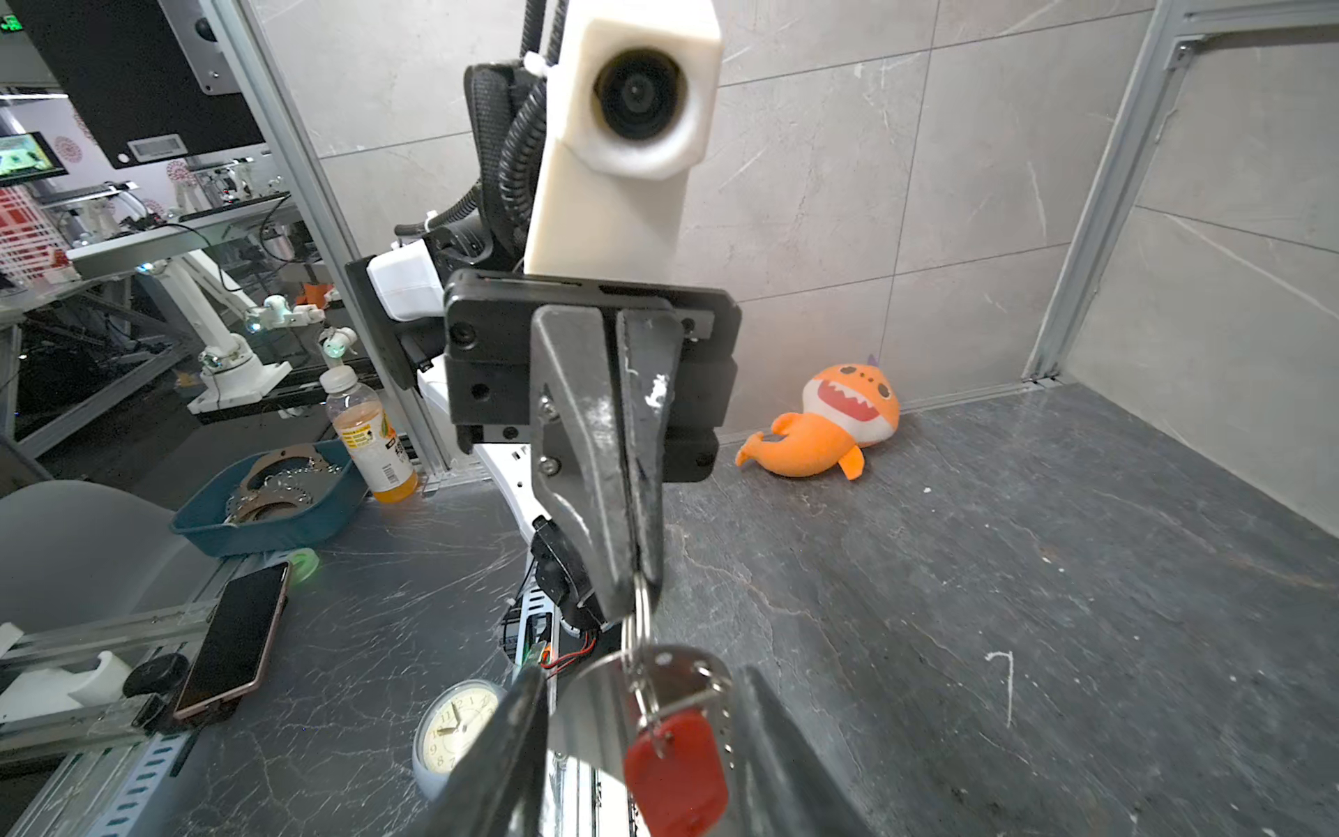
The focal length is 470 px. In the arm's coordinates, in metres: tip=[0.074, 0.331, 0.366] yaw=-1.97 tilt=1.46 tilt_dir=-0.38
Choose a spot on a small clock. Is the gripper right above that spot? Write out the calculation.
Small clock: pixel (457, 716)
Where the gripper would land: below the picture
Error right in the picture ~ -0.188 m
Error up in the picture ~ 0.156 m
Picture right, in the arm's axes = (cos(yaw), sin(yaw)) = (cos(-1.97), sin(-1.97)) = (-0.389, -0.921)
Picture up, in the arm's axes = (-sin(yaw), cos(yaw)) = (0.921, -0.389)
Move = error right * picture right + error up * picture up = -0.188 * (-0.389, -0.921) + 0.156 * (0.921, -0.389) = (0.217, 0.112) m
Goal = tip + move = (0.074, 0.331) + (0.217, 0.112) = (0.291, 0.443) m
Length of the move = sqrt(0.217**2 + 0.112**2) = 0.244 m
Lined up (within 0.02 m)? 0.244 >= 0.02, so no
